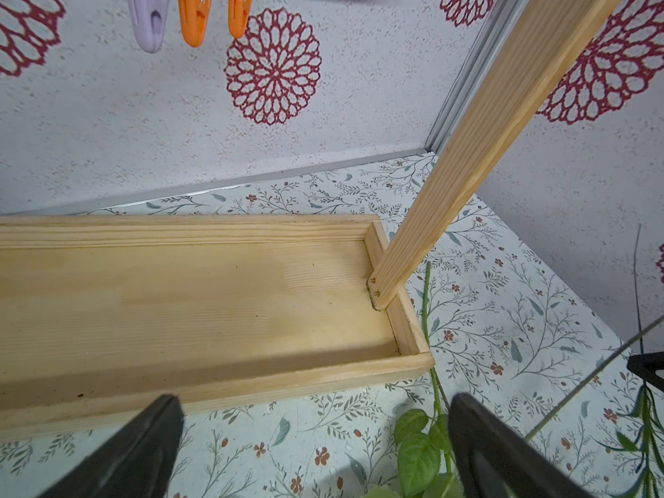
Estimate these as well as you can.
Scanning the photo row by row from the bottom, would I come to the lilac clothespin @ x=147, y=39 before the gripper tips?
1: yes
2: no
2
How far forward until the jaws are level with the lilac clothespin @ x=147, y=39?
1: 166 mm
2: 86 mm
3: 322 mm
1
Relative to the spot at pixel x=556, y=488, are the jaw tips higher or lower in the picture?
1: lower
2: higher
2
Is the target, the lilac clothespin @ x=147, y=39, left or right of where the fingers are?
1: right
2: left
2
